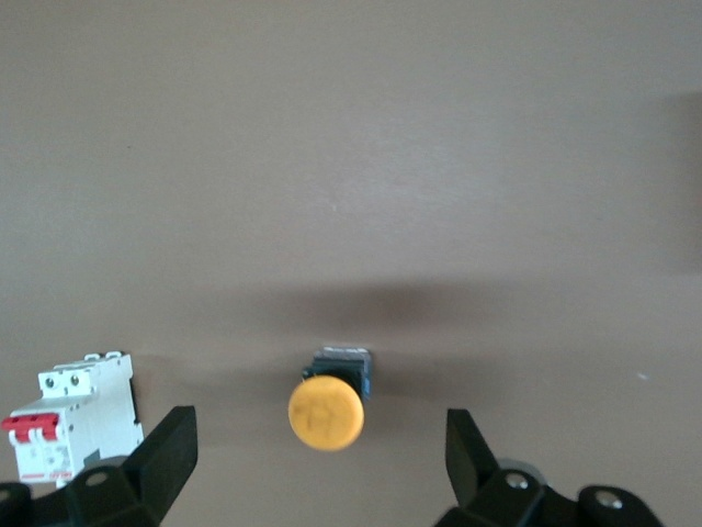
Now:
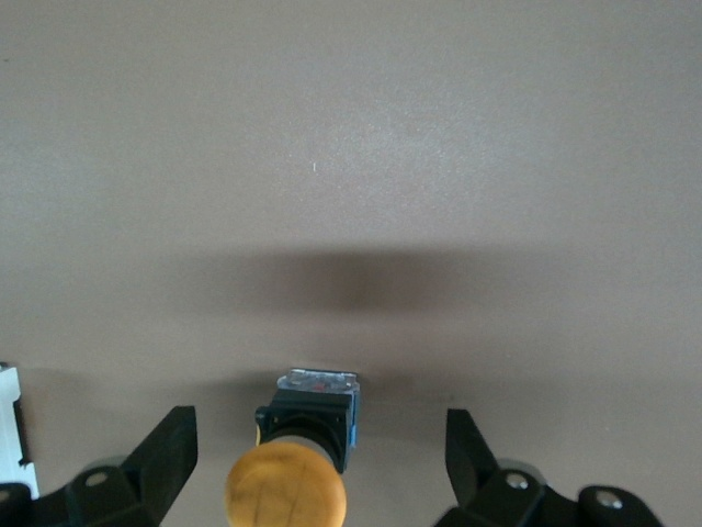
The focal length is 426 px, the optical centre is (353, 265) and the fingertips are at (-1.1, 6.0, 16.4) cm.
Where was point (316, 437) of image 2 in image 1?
[343, 378]
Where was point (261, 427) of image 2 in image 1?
[306, 379]
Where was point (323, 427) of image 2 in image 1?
[346, 376]
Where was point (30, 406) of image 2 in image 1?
[139, 382]
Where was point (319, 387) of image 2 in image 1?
[343, 356]
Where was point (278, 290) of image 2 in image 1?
[310, 311]
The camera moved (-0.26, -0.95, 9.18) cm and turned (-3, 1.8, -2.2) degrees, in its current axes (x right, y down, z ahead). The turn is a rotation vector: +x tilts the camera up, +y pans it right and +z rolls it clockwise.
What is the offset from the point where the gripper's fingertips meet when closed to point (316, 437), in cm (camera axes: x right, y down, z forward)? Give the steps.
Same point in image 1: (343, 378)
Lens distortion: small
Corrected for the turn = (343, 378) rotated by (3, -1.8, 2.2) degrees = (326, 354)
Parallax in y = 354 - 437 = -83 px
Pixels from centre = 354 - 265 = 89 px
Depth = (focal length × move down - pixels from centre × move ahead) / parallax = (426 × (-0.95) - 89 × 9.18) / (-83) = (-404.7 - 817.02) / (-83) = -1221.72 / (-83) = 14.7 cm
Right of the camera = (x - centre x) × depth / focal length = (316 - 353) × 14.7 / 426 = -1.3 cm
Down from the camera = (y - centre y) × depth / focal length = (437 - 265) × 14.7 / 426 = 5.9 cm
Offset = (right, down, depth) - fingertips = (-1.3, 5.9, 14.7) - (-1.1, 6.0, 16.4) = (-0.2, -0.1, -1.7) cm
Between the fingers? yes
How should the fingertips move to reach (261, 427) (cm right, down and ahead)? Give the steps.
Same point in image 1: (306, 379)
Lens distortion: small
Corrected for the turn = (306, 379) rotated by (3, -1.8, 2.2) degrees = (289, 354)
Parallax in y = 354 - 427 = -73 px
Pixels from centre = 354 - 265 = 89 px
Depth = (focal length × move down - pixels from centre × move ahead) / parallax = (426 × (-0.95) - 89 × 9.18) / (-73) = (-404.7 - 817.02) / (-73) = -1221.72 / (-73) = 16.7 cm
Right of the camera = (x - centre x) × depth / focal length = (261 - 353) × 16.7 / 426 = -3.6 cm
Down from the camera = (y - centre y) × depth / focal length = (427 - 265) × 16.7 / 426 = 6.4 cm
Offset = (right, down, depth) - fingertips = (-3.6, 6.4, 16.7) - (-1.1, 6.0, 16.4) = (-2.5, 0.4, 0.3) cm
Between the fingers? maybe
